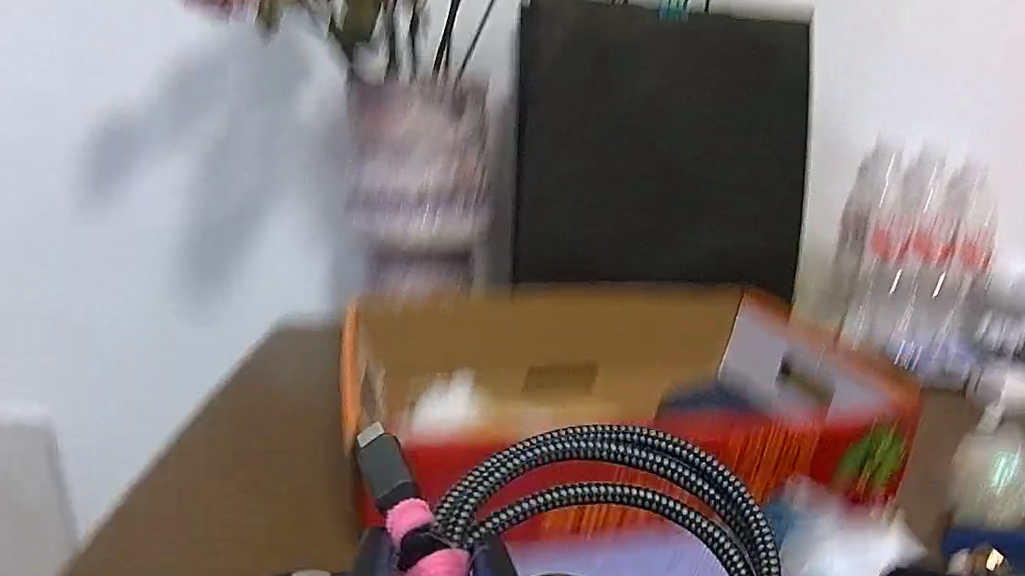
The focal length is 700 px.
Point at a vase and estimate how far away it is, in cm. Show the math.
Location: (417, 171)
Opposite edges: (347, 187), (487, 187)
Size in the image = 487 - 347 = 140 px
Physical size ≈ 12.0 cm
Distance = focal length · physical size / size in the image = 700 · 12.0 / 140 = 60.0 cm
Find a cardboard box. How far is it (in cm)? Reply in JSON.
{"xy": [552, 358], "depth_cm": 54.9}
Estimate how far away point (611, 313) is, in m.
0.54
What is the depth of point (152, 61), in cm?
66.2
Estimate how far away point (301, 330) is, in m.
0.69
